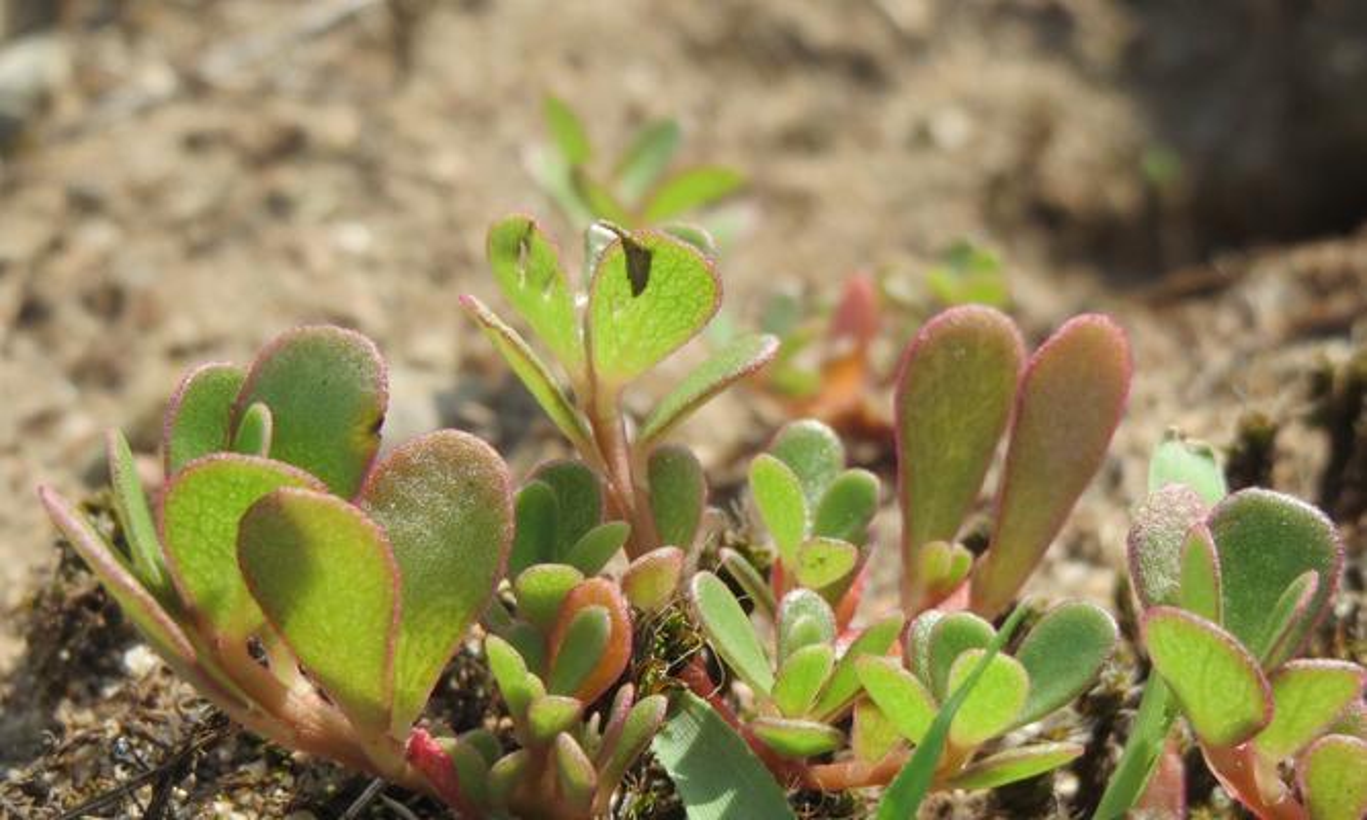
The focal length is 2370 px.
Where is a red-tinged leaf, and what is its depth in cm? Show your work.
Pixel: (1052, 449)
Opposite edges: (988, 613), (1103, 316)
Size in the image = sqrt((1103 - 988)^2 + (613 - 316)^2) = 318 px
Actual size ≈ 2.2 cm
Depth = focal length * actual size / size in the image = 2370 * 2.2 / 318 = 16.4 cm
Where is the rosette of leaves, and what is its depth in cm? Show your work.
Pixel: (304, 548)
Opposite edges: (185, 380), (439, 790)
Size in the image = sqrt((439 - 185)^2 + (790 - 380)^2) = 482 px
Actual size ≈ 3.0 cm
Depth = focal length * actual size / size in the image = 2370 * 3.0 / 482 = 14.8 cm
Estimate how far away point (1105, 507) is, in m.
0.21
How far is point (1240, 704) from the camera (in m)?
0.14
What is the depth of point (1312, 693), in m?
0.15
